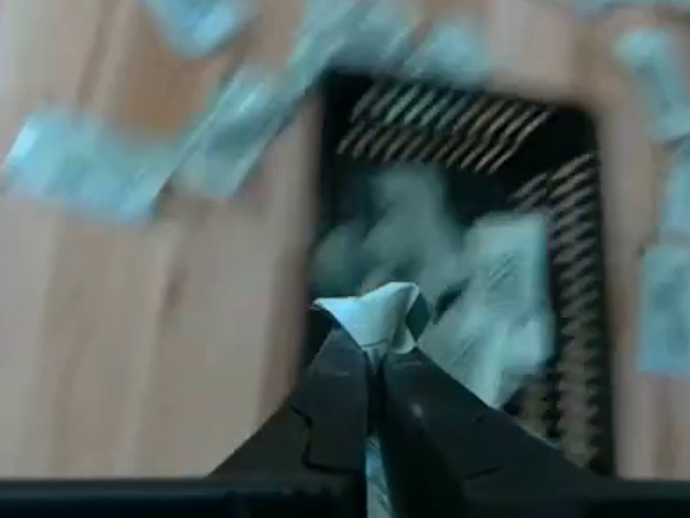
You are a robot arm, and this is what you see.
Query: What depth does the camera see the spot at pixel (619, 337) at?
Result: 263 mm.
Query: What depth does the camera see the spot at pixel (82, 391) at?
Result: 213 mm.
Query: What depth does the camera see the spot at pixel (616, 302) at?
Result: 267 mm.
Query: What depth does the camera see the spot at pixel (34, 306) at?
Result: 216 mm.
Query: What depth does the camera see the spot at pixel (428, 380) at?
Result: 86 mm.
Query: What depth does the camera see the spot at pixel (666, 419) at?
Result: 258 mm.
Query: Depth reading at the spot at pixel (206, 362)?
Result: Maybe 225 mm.
